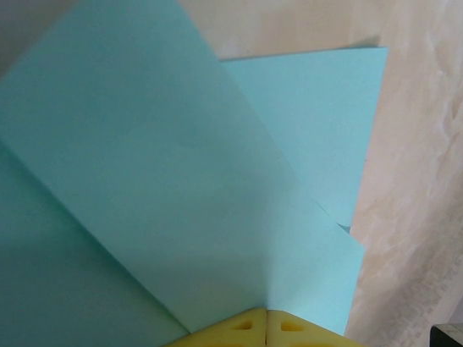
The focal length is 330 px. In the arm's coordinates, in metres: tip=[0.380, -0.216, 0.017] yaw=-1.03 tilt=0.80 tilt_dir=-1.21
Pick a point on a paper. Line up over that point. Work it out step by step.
Paper: at (168, 170)
Spot straight below the gripper: (258, 321)
Error right in the image: about -0.020 m
Error up in the image: about 0.056 m
Image right, in the arm's axes = (cos(yaw), sin(yaw)) = (cos(-1.03), sin(-1.03)) = (0.515, -0.857)
Image up, in the arm's axes = (-sin(yaw), cos(yaw)) = (0.857, 0.515)
Move = error right * image right + error up * image up = -0.020 * (0.515, -0.857) + 0.056 * (0.857, 0.515) = (0.038, 0.046) m
Target = tip + move = (0.380, -0.216) + (0.038, 0.046) = (0.418, -0.170) m
Length of the move = sqrt(0.038^2 + 0.046^2) = 0.060 m
Lined up already (within 0.02 m)? 0.060 >= 0.02, so no
